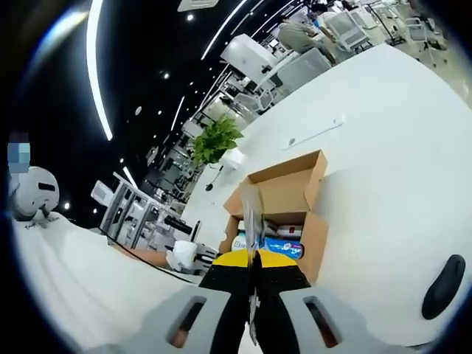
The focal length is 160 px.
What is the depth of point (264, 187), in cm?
49.4
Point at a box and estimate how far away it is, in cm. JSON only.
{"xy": [284, 195], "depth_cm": 37.5}
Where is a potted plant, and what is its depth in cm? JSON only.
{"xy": [217, 140], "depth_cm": 87.6}
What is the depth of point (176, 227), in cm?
104.3
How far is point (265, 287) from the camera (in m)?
0.065
